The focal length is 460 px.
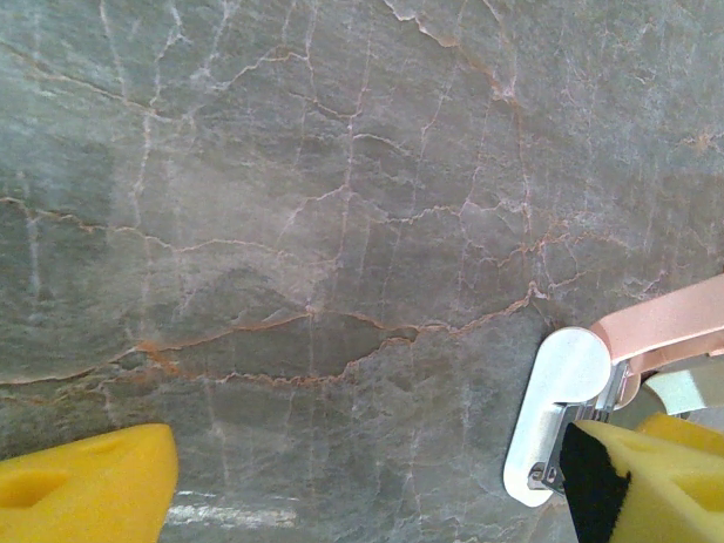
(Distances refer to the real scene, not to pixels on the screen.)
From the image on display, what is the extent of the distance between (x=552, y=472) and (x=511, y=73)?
13.3 cm

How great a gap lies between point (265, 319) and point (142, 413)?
3.1 cm

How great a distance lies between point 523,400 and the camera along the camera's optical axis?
0.549 feet

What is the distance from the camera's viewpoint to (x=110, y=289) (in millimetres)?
85

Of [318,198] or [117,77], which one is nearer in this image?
[117,77]

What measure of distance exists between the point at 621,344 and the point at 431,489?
0.078 meters

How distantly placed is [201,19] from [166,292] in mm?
54

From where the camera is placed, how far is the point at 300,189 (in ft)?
0.346

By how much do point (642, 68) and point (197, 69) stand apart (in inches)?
7.24

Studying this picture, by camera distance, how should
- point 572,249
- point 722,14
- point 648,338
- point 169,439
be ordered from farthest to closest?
point 722,14 → point 572,249 → point 648,338 → point 169,439

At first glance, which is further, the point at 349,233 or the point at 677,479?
the point at 349,233

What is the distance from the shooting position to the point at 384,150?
0.387 ft

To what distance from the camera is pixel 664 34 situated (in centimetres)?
19.7

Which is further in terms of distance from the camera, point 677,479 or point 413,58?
point 413,58

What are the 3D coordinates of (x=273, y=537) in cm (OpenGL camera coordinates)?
(-2.2, -6.6, -11.2)

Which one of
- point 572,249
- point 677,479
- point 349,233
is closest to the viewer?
point 677,479

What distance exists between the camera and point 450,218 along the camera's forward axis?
135 millimetres

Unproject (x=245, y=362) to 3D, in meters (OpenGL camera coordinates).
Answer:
(-0.026, -0.020, -0.103)

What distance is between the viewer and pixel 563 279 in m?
0.174

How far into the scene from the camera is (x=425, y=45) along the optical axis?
12.2 centimetres

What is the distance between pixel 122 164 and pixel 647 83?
206 mm

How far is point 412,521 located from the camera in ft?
0.463

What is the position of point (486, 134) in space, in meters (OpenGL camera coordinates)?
(0.038, 0.041, -0.139)
